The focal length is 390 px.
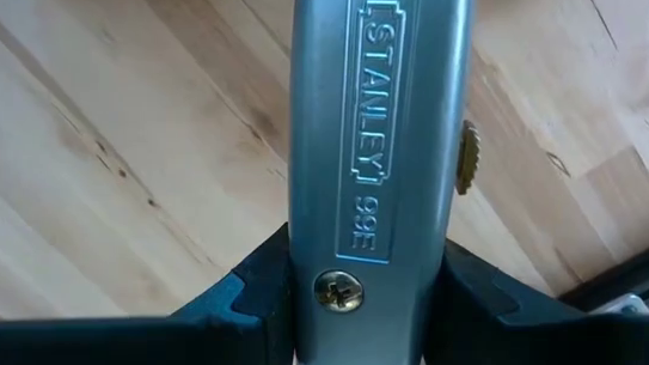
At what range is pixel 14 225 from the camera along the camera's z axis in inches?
10.86

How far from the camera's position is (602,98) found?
223 millimetres

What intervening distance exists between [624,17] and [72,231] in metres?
0.37

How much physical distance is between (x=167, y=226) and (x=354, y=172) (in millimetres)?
234

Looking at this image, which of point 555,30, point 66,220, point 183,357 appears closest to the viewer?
point 183,357

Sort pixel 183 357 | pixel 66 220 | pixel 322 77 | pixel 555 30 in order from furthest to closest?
1. pixel 66 220
2. pixel 555 30
3. pixel 322 77
4. pixel 183 357

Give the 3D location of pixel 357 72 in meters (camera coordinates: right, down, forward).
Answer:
(0.005, -0.018, 0.062)

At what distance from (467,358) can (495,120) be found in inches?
7.49

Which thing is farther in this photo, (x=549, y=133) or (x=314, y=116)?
(x=549, y=133)

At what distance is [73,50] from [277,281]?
0.778 feet

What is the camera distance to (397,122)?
0.06 m

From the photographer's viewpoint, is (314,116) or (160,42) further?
(160,42)

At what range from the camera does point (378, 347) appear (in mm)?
78

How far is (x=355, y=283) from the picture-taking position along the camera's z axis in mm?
74

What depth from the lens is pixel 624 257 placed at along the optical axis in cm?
25.7

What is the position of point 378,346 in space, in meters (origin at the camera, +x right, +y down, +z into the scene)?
(0.011, 0.033, 0.078)

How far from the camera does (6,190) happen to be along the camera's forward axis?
10.50 inches

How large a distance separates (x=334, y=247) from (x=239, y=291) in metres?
0.02

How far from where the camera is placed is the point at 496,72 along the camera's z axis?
221 mm

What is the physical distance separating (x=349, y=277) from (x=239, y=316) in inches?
0.93

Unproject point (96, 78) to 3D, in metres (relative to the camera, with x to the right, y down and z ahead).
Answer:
(-0.142, -0.065, 0.235)

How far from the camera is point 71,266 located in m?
0.28

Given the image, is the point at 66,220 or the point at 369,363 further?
the point at 66,220
